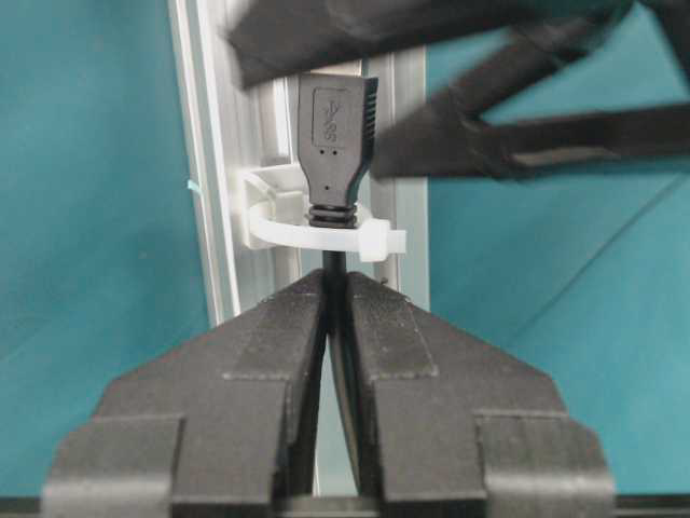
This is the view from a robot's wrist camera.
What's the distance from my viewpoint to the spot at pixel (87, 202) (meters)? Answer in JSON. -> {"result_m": 0.178}
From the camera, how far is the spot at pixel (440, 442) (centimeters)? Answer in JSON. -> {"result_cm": 7.3}
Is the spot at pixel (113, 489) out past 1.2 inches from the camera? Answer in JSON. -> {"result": true}
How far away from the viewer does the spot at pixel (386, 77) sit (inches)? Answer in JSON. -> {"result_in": 7.0}
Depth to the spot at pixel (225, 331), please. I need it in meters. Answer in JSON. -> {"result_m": 0.105}
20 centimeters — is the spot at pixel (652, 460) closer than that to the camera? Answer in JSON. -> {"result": false}
